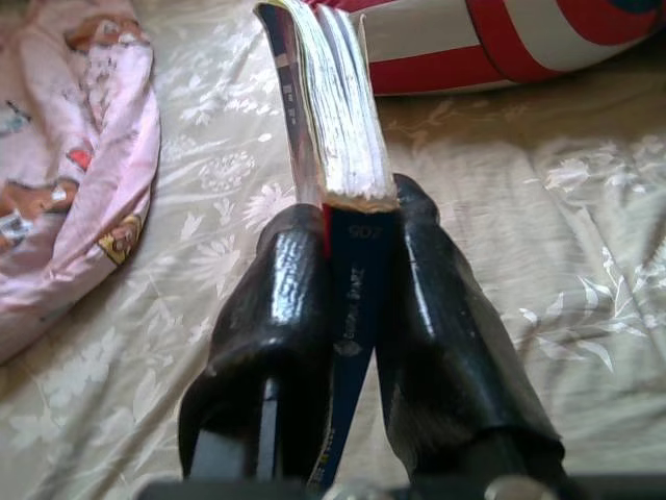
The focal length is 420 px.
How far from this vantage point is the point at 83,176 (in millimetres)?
606

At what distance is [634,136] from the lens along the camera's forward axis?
23.29 inches

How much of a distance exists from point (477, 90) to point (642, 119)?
0.240 metres

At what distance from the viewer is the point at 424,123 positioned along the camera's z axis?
660 mm

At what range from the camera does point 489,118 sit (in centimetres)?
64.7

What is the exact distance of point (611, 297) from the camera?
1.434 feet

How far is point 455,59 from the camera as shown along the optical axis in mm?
606

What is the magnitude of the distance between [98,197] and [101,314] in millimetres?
173

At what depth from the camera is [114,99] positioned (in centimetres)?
70.8

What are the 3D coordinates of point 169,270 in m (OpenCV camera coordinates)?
(-0.199, 0.030, 0.530)

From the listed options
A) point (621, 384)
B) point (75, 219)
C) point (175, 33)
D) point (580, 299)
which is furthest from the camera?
point (175, 33)

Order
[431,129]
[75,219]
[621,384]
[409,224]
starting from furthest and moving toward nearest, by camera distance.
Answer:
[431,129], [75,219], [621,384], [409,224]

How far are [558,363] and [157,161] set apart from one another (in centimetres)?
60.8

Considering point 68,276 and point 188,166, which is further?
point 188,166

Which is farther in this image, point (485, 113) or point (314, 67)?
point (485, 113)

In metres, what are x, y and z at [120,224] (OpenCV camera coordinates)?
(-0.268, -0.028, 0.545)

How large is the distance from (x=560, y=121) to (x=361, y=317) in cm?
67.9

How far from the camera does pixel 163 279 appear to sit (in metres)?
0.522

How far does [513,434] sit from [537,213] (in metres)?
0.522

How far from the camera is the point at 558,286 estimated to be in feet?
1.487

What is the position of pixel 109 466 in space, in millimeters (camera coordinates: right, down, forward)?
(-202, 205, 392)

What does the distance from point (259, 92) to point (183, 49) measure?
271 mm
